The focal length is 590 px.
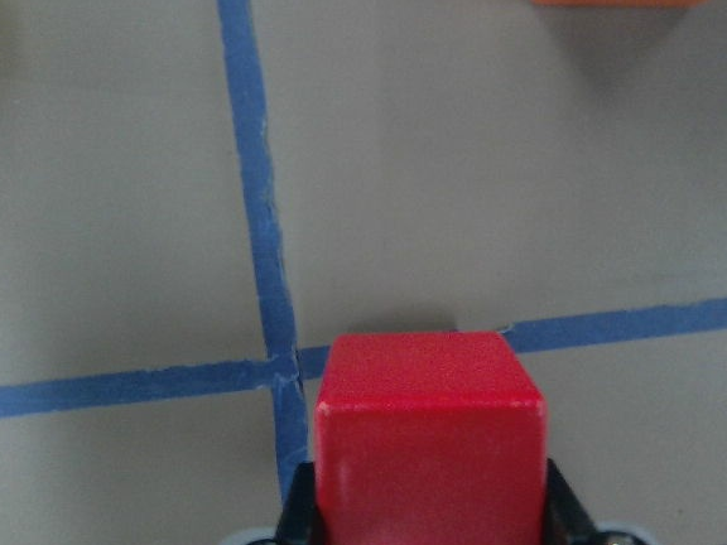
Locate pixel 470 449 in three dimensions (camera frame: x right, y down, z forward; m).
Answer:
(0.022, 0.037, 0.121)

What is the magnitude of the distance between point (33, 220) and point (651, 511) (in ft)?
0.689

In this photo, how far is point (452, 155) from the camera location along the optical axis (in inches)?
6.71

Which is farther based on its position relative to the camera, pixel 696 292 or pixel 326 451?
pixel 696 292

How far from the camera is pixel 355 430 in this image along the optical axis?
4.75 inches

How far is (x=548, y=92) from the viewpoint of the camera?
6.63 inches

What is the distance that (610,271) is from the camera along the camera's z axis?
17.5 cm

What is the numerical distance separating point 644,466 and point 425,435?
4.02 inches

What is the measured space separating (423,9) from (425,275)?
76 millimetres

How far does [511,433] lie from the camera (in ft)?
0.395

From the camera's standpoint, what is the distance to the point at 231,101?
0.168 meters

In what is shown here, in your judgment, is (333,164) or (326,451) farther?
(333,164)

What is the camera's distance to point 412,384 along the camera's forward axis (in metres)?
0.129

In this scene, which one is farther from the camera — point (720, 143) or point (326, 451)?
point (720, 143)

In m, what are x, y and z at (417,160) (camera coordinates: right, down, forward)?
(0.016, -0.032, 0.171)

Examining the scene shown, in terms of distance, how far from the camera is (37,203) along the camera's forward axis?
0.171 meters

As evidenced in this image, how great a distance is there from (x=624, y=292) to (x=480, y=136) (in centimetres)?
6.4

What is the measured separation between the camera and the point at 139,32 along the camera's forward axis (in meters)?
0.166

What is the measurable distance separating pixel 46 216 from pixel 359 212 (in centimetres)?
9.1

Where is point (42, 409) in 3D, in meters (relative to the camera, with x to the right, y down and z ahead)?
(-0.098, 0.042, 0.179)

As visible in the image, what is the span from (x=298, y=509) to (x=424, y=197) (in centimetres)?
9.2
